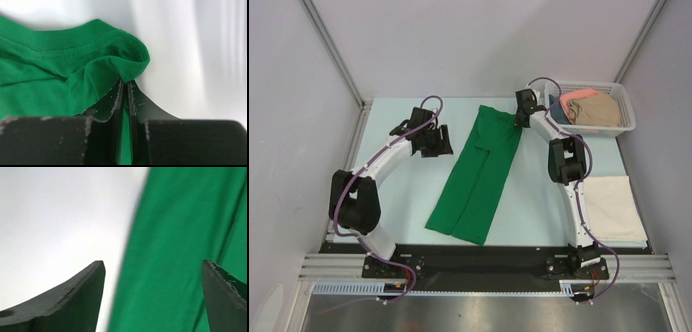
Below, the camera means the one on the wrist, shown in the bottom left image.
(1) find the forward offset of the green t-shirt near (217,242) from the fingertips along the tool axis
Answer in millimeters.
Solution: 96 millimeters forward.
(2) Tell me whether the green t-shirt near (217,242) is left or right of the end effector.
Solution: For the green t-shirt near (217,242), it's right.
